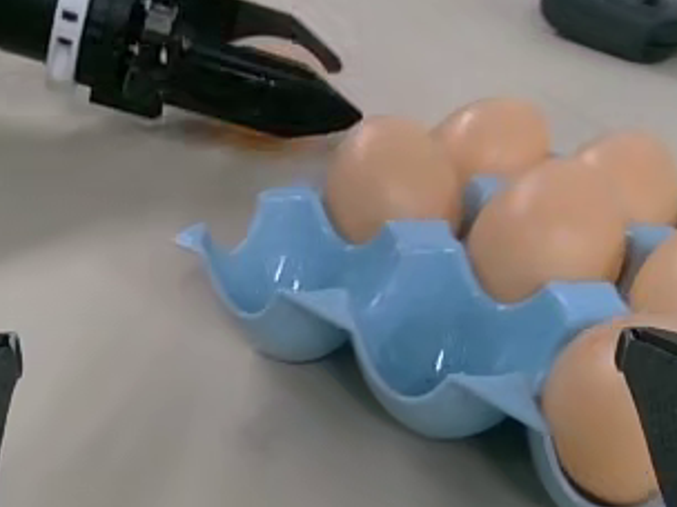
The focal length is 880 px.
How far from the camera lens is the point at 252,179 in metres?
0.33

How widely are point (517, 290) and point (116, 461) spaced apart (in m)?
0.11

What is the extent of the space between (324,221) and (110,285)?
0.222 ft

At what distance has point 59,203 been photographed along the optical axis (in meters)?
0.30

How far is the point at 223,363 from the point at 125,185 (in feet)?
0.34

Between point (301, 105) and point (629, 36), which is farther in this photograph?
point (629, 36)

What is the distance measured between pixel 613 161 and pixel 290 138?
142mm

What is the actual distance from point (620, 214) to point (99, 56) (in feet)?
0.62

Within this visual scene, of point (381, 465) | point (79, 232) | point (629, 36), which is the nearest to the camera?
point (381, 465)

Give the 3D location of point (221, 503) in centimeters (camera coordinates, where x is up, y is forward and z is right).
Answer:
(-5.5, 19.1, -2.6)

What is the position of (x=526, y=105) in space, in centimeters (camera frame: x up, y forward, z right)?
(4.9, 29.8, 6.2)

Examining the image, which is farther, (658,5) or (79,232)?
(658,5)

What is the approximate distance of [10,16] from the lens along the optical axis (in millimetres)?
315

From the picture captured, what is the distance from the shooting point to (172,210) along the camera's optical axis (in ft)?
0.99

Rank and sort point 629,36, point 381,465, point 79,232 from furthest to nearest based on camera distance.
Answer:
point 629,36, point 79,232, point 381,465

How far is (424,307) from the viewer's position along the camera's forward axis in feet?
0.73

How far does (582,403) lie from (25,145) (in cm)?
23.9

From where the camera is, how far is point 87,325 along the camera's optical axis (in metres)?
0.24

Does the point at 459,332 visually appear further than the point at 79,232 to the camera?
No

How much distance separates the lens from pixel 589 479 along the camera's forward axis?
0.18 metres

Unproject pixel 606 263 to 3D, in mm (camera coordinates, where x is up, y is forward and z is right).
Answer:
(-3, 231, 69)

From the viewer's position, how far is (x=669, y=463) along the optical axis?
95 millimetres

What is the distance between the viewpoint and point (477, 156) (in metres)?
0.28
